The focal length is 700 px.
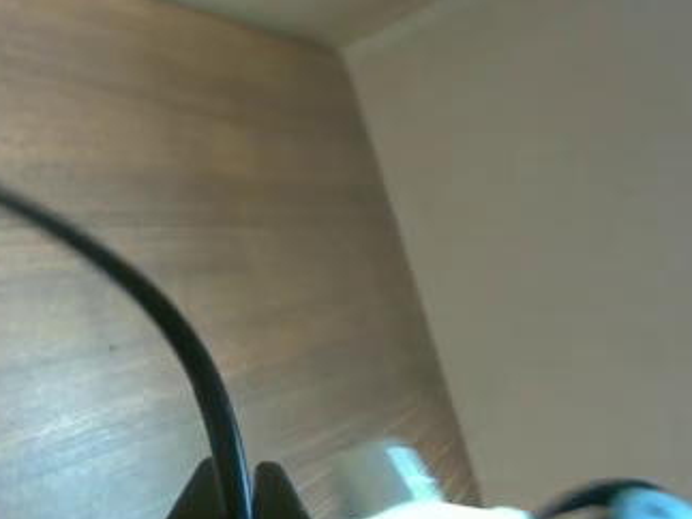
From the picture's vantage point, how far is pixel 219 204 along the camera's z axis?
0.68 m

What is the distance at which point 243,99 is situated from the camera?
0.77 metres

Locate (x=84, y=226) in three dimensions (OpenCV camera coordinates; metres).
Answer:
(-0.207, -0.026, 0.527)

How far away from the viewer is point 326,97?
3.099ft

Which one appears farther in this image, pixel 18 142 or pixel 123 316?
pixel 123 316

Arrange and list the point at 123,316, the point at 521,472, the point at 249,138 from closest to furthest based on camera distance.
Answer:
the point at 123,316 → the point at 249,138 → the point at 521,472

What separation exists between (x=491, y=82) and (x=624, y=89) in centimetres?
16.2

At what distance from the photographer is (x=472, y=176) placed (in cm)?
97.7

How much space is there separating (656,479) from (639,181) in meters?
0.36

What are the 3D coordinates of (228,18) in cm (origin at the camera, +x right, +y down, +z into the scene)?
(-13.8, -28.2, 79.5)

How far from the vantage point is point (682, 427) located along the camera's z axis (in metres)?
0.88

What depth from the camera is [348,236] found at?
882 millimetres

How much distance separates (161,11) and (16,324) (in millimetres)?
386

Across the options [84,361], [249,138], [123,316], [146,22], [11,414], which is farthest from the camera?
[249,138]

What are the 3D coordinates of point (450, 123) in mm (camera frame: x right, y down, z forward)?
(141, -188, 986)

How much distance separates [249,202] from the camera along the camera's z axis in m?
0.72

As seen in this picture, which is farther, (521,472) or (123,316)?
(521,472)

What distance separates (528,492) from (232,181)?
583 millimetres

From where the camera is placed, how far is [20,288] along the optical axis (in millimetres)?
462

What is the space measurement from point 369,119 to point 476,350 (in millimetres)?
364

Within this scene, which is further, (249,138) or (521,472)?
(521,472)

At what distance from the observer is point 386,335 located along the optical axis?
2.936 ft

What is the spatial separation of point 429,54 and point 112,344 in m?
0.66
